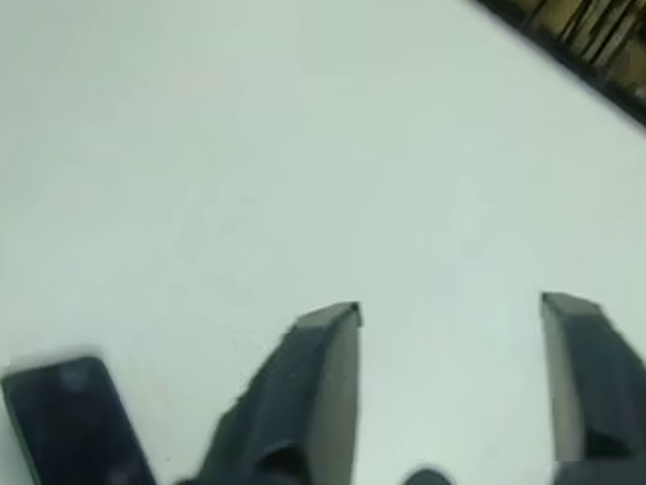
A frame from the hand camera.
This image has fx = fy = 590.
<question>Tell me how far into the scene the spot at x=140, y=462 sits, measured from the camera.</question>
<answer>Approximately 0.183 metres.</answer>
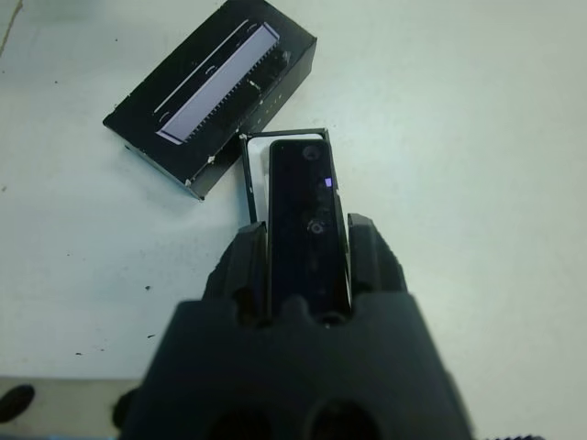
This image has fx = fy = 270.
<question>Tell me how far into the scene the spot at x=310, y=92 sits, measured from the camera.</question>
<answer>Approximately 0.180 metres.</answer>
